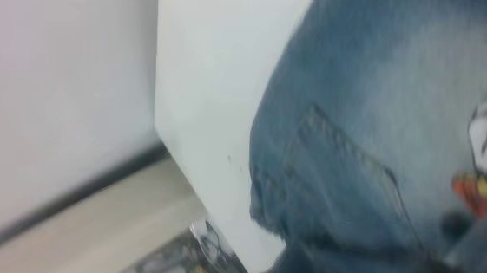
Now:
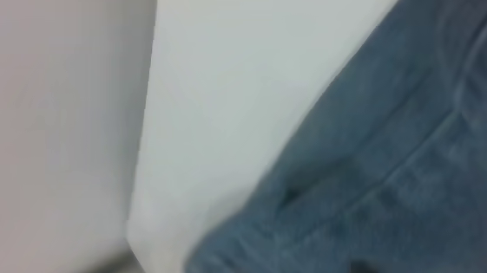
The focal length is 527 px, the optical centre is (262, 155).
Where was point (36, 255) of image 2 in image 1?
[66, 137]
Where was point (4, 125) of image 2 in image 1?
out of view
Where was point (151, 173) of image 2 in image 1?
[172, 46]
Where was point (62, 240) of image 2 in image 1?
[89, 122]
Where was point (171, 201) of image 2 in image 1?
[194, 74]
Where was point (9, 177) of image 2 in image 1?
[27, 48]
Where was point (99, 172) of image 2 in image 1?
[119, 48]
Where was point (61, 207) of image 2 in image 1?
[84, 86]
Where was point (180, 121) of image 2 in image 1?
out of view
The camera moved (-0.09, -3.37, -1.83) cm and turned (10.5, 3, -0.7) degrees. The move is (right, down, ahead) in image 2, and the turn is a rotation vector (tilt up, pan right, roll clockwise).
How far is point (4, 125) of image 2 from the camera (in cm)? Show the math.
Match in image 1: out of view, so can't triangulate
Estimated depth: about 44.8 cm
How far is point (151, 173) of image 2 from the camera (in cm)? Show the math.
Match in image 1: (172, 46)
Lens distortion: small
Without the rotation = (172, 46) rotated by (-10.5, -3, 0.7) degrees = (146, 142)
Disparity in y = 142 - 173 = -31 px
Pixels from centre = 142 - 155 = -13 px
Depth = (focal length * move down - pixels from centre * move ahead) / disparity = (527 * (-3.37) - (-13) * (-1.83)) / (-31) = (-1775.99 - 23.79) / (-31) = -1799.78 / (-31) = 58.1 cm
